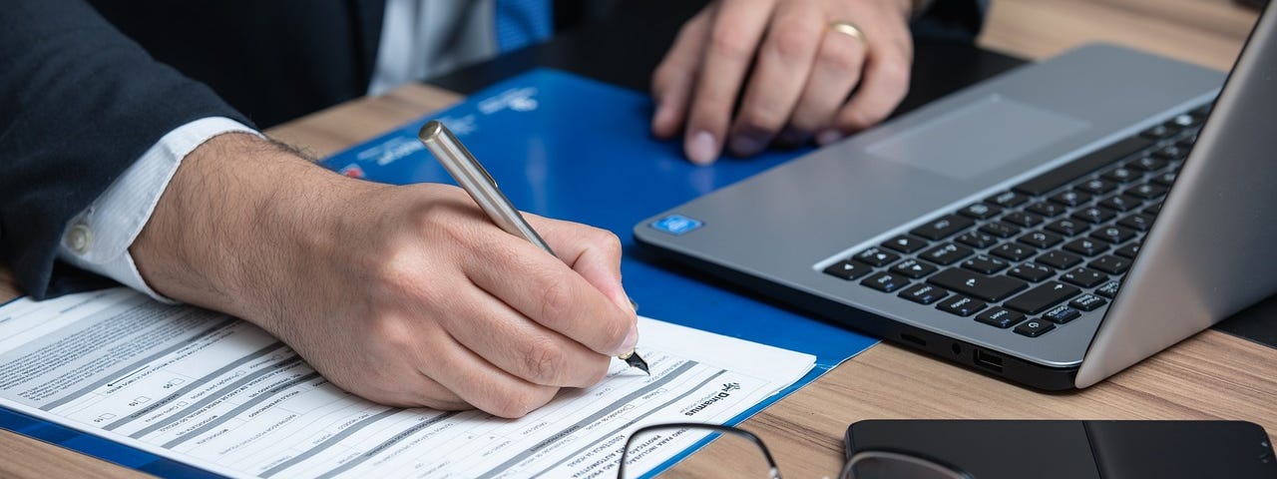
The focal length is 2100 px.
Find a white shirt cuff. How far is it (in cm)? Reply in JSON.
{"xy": [135, 206], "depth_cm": 100.1}
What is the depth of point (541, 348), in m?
0.873
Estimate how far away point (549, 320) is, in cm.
86.8
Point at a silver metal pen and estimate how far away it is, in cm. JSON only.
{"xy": [488, 195], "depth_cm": 86.4}
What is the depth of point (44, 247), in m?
1.003
